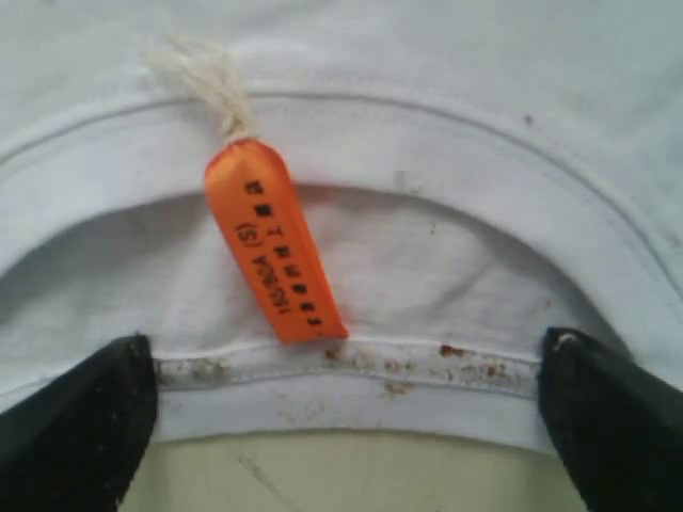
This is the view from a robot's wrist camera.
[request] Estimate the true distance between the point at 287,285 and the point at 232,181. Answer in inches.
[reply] 0.9 inches
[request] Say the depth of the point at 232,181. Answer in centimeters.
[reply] 9.0 centimeters
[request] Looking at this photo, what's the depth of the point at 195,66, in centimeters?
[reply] 10.0 centimeters
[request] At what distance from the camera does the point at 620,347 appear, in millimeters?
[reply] 118 millimeters
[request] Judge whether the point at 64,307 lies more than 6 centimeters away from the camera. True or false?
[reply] True
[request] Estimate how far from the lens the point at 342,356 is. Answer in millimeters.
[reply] 121 millimeters
